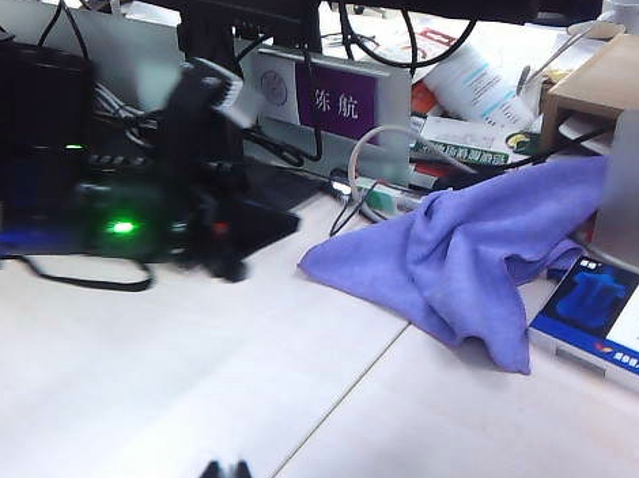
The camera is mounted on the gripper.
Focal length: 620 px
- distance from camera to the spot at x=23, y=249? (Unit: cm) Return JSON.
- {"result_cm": 33.2}
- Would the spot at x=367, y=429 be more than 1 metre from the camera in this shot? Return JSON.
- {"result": false}
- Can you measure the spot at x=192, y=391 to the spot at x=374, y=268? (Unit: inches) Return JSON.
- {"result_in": 8.6}
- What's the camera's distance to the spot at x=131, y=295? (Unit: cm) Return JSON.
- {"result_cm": 62.1}
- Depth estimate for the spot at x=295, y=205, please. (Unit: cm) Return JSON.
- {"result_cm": 73.6}
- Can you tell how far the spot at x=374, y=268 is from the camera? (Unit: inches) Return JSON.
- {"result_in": 24.5}
